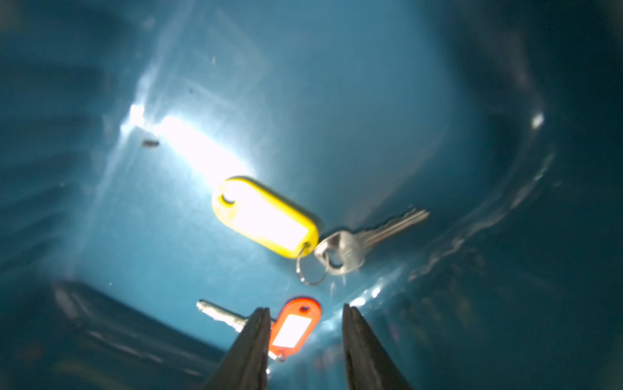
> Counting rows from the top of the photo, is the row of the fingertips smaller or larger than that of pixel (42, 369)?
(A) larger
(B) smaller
B
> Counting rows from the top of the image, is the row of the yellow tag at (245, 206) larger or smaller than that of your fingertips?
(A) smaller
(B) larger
A
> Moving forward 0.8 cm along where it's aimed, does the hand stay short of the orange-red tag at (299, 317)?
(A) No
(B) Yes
B
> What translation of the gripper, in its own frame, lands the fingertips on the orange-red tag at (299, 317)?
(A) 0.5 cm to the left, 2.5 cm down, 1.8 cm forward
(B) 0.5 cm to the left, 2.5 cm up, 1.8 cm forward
A
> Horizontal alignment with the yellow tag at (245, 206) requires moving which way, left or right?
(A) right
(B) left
B
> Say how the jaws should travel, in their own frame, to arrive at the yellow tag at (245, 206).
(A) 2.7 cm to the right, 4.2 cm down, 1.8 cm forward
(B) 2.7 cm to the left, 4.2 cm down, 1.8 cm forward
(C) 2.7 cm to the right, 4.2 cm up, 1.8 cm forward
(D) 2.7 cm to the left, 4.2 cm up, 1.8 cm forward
D
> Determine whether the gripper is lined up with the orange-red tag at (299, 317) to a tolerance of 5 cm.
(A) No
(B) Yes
B
